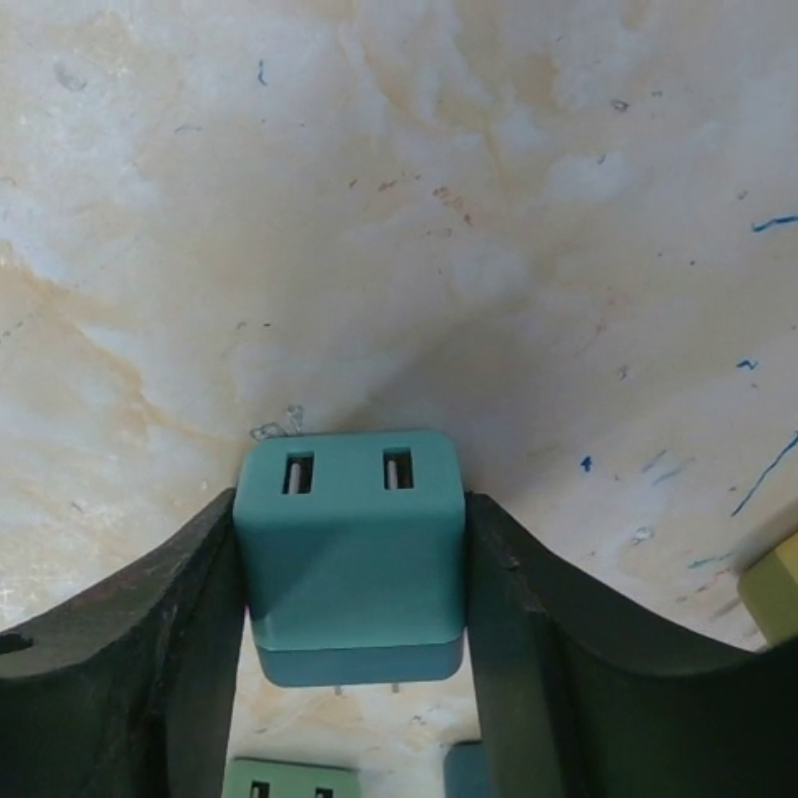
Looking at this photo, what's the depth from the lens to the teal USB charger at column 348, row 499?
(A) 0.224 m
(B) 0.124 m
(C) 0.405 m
B
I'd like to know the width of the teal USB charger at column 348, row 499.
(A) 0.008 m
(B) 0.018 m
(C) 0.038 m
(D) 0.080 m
C
